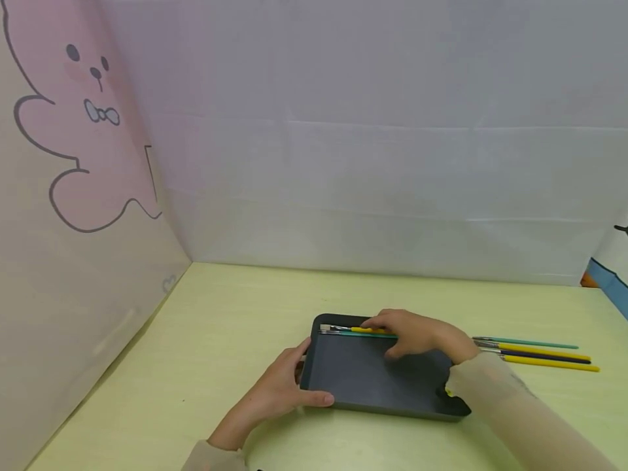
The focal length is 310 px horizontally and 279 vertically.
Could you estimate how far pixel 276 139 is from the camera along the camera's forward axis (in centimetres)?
59.2

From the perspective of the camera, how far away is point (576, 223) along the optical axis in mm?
613

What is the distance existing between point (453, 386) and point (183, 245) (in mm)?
660

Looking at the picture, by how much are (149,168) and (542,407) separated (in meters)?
0.830

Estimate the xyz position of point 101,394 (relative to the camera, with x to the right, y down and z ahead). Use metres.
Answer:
(-0.370, 0.306, 0.554)

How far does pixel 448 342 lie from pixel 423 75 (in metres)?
0.467

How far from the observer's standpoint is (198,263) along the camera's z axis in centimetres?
80.5

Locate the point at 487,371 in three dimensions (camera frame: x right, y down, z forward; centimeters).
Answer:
(21.5, 18.6, 38.1)

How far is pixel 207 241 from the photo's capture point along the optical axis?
75.4 centimetres

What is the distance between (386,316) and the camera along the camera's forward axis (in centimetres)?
52.9

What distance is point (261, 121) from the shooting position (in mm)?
588

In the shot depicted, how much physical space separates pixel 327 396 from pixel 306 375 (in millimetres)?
94

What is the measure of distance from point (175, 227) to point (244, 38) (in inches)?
18.58

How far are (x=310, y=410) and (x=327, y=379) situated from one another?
58 millimetres

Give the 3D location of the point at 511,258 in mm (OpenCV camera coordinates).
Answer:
(428, 56, 667)

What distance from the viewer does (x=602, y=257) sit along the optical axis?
2.112 feet

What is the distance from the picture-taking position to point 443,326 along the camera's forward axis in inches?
17.70

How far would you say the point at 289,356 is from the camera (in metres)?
0.518
